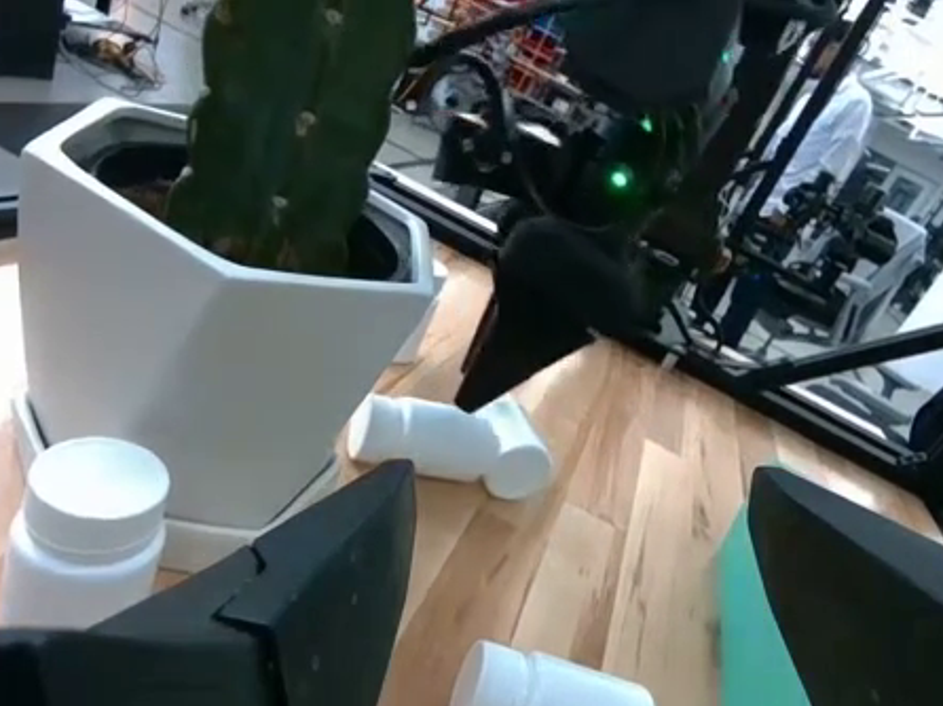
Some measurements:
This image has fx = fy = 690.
Measuring horizontal pixel position from the image's left edge, is the white bottle at (x=87, y=527) farther from that edge than the tall green cactus? Format: JSON
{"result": "no"}
To move the view from the white bottle at (x=87, y=527) over to the tall green cactus, should the frame pan right or left? Format: JSON
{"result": "right"}
If the image centre were the origin and the x-axis pointed left, would the white cap at (x=96, y=474)'s x value be positive or negative? Format: JSON
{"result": "positive"}
